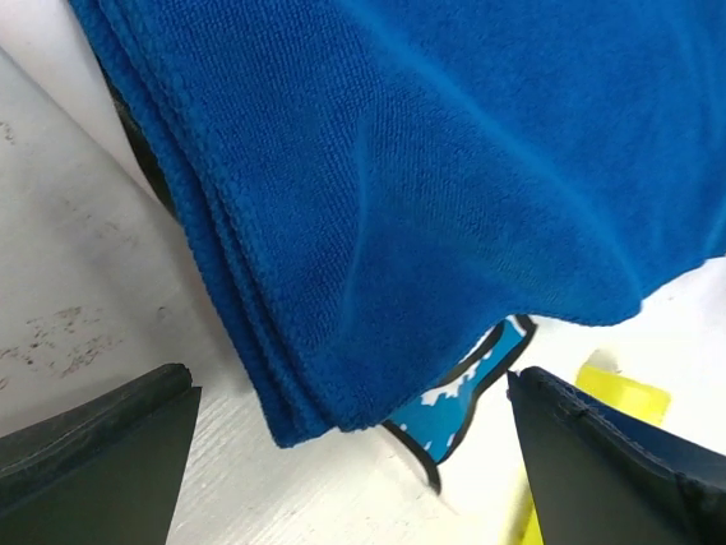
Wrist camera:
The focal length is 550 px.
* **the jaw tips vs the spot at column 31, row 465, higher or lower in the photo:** Higher.
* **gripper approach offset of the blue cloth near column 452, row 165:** 4 cm.
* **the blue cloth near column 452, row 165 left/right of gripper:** Right.
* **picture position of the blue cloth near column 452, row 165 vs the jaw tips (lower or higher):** Higher.
